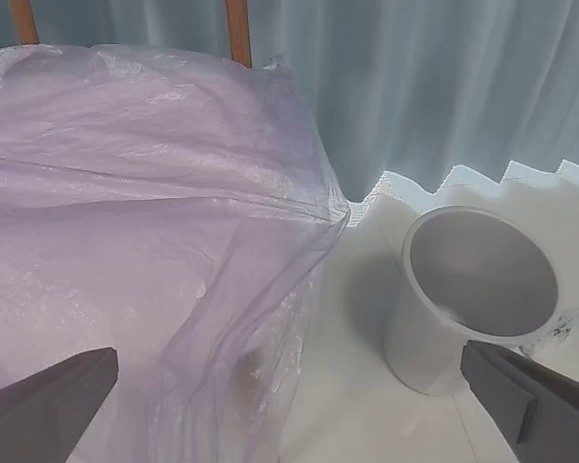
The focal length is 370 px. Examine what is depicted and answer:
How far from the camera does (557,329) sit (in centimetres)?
62.6

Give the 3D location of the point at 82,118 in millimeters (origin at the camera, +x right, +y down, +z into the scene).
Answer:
(-187, -97, 294)

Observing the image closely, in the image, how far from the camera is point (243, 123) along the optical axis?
0.987 feet

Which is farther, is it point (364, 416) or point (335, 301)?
point (335, 301)

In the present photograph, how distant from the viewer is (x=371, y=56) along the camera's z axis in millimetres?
597

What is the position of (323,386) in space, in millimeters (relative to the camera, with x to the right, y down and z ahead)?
(56, 254, 592)

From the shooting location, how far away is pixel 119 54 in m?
0.34

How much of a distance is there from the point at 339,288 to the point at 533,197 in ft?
2.04

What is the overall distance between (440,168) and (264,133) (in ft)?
2.14

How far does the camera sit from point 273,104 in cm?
32.5

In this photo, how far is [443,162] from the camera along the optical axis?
80.6 cm

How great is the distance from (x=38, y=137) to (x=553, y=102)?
3.380 ft

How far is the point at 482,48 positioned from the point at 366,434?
69.1 cm

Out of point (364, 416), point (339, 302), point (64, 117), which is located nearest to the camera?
point (64, 117)

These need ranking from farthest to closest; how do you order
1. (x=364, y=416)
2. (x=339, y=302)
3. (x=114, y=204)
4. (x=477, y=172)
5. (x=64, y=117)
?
1. (x=477, y=172)
2. (x=339, y=302)
3. (x=364, y=416)
4. (x=64, y=117)
5. (x=114, y=204)

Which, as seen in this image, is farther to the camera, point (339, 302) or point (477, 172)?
point (477, 172)

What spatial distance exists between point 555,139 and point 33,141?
111.1 cm

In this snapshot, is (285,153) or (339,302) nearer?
(285,153)

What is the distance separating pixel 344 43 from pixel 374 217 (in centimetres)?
40.6

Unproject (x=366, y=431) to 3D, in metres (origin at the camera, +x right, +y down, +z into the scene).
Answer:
(0.116, 0.307, 0.538)

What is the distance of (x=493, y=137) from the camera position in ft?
2.74

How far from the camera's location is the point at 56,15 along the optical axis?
461 millimetres

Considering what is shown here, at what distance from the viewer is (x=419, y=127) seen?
0.80 m
